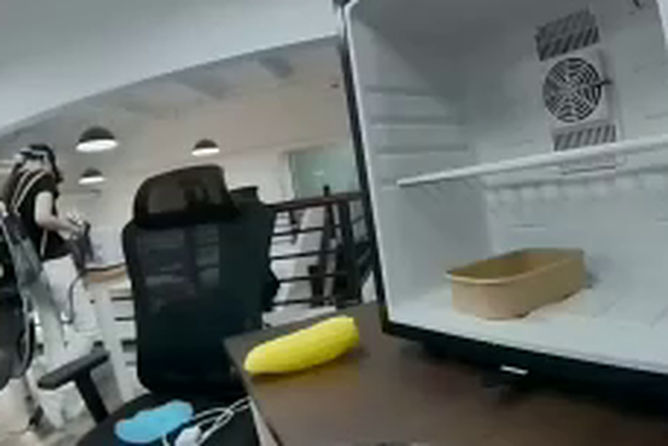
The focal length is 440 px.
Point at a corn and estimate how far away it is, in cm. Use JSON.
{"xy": [298, 348], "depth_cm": 56.8}
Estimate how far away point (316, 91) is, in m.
4.75
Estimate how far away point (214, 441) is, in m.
0.95
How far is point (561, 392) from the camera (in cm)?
39.4
